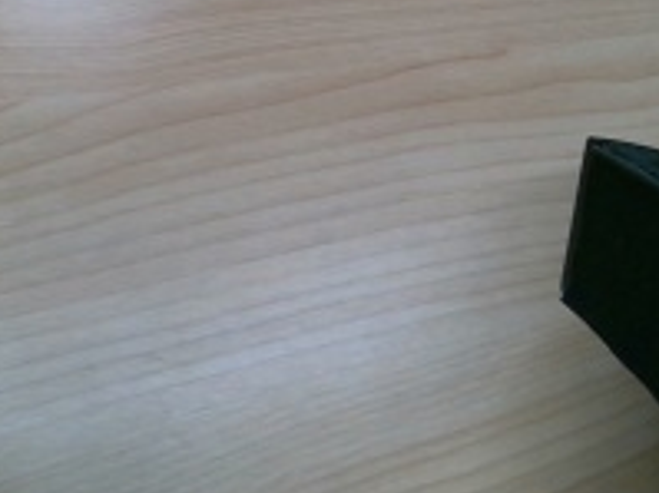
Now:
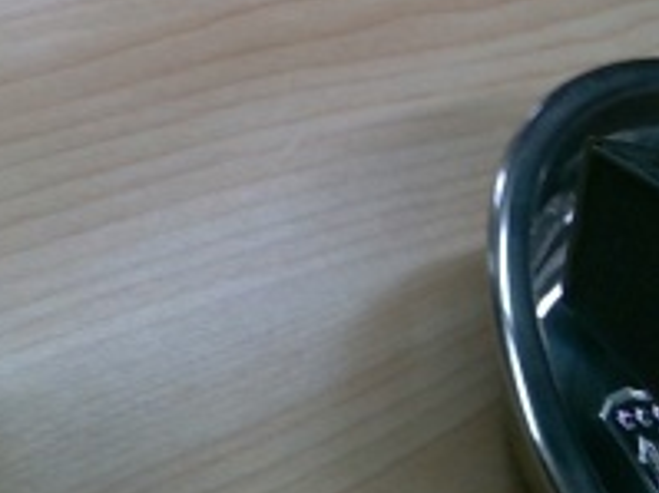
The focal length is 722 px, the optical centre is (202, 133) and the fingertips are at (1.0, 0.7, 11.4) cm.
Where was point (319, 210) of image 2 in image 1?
[499, 249]
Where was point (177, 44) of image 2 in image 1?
[364, 91]
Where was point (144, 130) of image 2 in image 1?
[339, 165]
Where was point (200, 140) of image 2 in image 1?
[390, 178]
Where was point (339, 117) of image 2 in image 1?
[513, 167]
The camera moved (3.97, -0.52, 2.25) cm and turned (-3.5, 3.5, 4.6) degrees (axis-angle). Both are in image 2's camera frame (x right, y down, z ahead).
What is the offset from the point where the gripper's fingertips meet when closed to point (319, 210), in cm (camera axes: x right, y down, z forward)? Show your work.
Match in image 1: (499, 249)
Lens distortion: small
Without the rotation = (499, 249) rotated by (3.5, -3.5, -4.6) degrees = (453, 180)
Parallax in x = 453 - 319 = 134 px
Pixels from centre = 453 - 202 = 251 px
Depth = (focal length × move right - pixels from centre × move ahead) / parallax = (722 × 3.97 - 251 × 2.25) / 134 = (2866.34 - 564.75) / 134 = 2301.59 / 134 = 17.2 cm
Right of the camera = (x - centre x) × depth / focal length = (319 - 202) × 17.2 / 722 = 2.8 cm
Down from the camera = (y - centre y) × depth / focal length = (210 - 133) × 17.2 / 722 = 1.8 cm
From the fingertips = (right, down, depth) - fingertips = (2.8, 1.8, 17.2) - (1.0, 0.7, 11.4) = (1.8, 1.1, 5.8) cm
Between the fingers? no
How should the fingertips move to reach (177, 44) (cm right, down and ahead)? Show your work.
Match in image 1: (364, 91)
Lens distortion: small
Without the rotation = (364, 91) rotated by (3.5, -3.5, -4.6) degrees = (313, 36)
Parallax in x = 313 - 177 = 136 px
Pixels from centre = 313 - 202 = 111 px
Depth = (focal length × move right - pixels from centre × move ahead) / parallax = (722 × 3.97 - 111 × 2.25) / 136 = (2866.34 - 249.75) / 136 = 2616.59 / 136 = 19.2 cm
Right of the camera = (x - centre x) × depth / focal length = (177 - 202) × 19.2 / 722 = -0.7 cm
Down from the camera = (y - centre y) × depth / focal length = (44 - 133) × 19.2 / 722 = -2.4 cm
From the fingertips = (right, down, depth) - fingertips = (-0.7, -2.4, 19.2) - (1.0, 0.7, 11.4) = (-1.7, -3.1, 7.8) cm
Between the fingers? no
